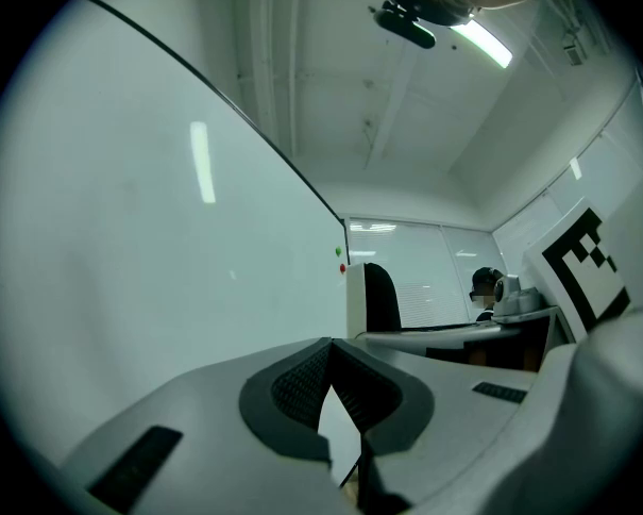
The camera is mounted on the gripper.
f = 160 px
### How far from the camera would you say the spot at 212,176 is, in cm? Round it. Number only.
20

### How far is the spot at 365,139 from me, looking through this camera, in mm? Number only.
1992

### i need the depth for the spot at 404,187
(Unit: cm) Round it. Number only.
196

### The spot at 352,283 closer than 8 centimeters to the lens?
No.

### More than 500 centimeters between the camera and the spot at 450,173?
No.

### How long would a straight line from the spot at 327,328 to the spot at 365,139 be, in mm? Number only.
2565

